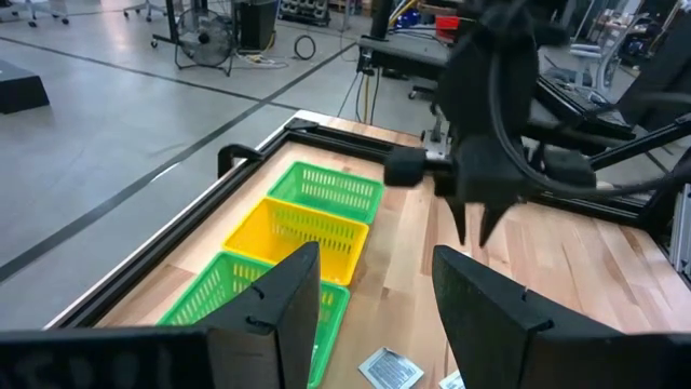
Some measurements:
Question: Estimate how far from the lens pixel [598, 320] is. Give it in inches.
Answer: approximately 18 inches

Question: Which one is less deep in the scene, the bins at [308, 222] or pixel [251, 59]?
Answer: the bins at [308, 222]

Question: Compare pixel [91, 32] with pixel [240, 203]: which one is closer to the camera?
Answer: pixel [240, 203]

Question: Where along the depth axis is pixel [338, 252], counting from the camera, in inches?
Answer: approximately 19 inches

